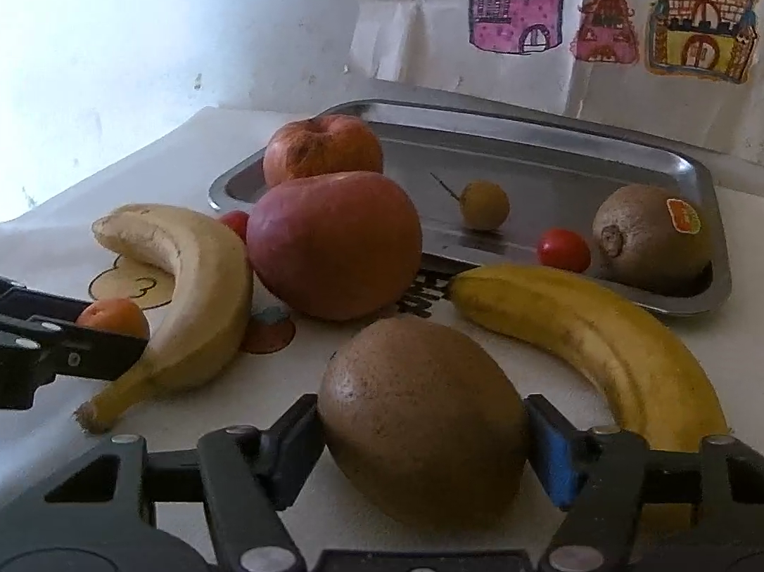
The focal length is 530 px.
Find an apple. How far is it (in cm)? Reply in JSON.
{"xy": [333, 244], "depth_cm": 19.5}
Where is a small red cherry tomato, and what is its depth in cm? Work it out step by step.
Pixel: (563, 250)
Endpoints: (537, 243), (591, 255)
Size in pixels = sqrt((591 - 537)^2 + (255 - 243)^2) = 55 px
True size ≈ 2.7 cm
Depth = focal length * true size / size in pixels = 530 * 2.7 / 55 = 26.0 cm
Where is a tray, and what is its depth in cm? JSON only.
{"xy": [559, 167], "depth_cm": 36.8}
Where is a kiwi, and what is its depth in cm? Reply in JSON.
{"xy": [653, 237], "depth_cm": 22.5}
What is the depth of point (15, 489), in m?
0.14
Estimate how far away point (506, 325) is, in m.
0.21
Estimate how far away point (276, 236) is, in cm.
20.1
